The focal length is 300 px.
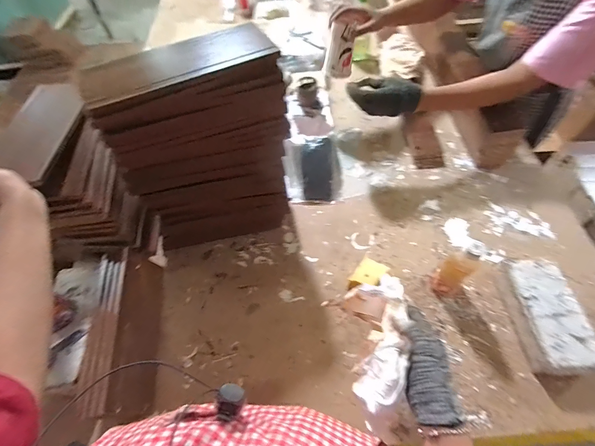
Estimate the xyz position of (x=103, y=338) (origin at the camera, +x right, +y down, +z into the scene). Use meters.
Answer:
(-0.351, 0.210, 0.541)

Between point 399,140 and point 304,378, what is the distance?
0.72 m

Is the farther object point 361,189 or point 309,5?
point 309,5

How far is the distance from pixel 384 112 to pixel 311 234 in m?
0.35

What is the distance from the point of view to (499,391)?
556 mm

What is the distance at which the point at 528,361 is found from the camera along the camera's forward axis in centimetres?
57.1

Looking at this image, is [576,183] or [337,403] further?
[576,183]

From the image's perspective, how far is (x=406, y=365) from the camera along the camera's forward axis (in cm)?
39.1

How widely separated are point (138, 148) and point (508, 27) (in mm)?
883

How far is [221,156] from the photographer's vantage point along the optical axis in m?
0.56

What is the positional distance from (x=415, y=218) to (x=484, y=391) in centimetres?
38.9

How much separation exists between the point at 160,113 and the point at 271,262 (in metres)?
0.41

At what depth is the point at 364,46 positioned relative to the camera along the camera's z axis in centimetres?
115.4

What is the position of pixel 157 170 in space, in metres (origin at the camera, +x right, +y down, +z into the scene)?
(-0.258, -0.097, 0.549)

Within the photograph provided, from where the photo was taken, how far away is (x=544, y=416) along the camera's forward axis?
1.748 ft

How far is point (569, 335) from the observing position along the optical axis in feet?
1.75

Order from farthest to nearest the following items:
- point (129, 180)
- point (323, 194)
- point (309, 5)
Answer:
point (309, 5) → point (323, 194) → point (129, 180)

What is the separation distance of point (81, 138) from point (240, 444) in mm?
619

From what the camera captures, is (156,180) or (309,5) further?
(309,5)

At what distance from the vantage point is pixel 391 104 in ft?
2.32

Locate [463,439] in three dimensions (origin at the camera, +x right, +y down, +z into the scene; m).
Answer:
(0.187, 0.244, 0.336)

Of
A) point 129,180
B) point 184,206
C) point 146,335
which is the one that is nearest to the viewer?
point 129,180

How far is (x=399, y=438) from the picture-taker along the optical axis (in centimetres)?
51.1
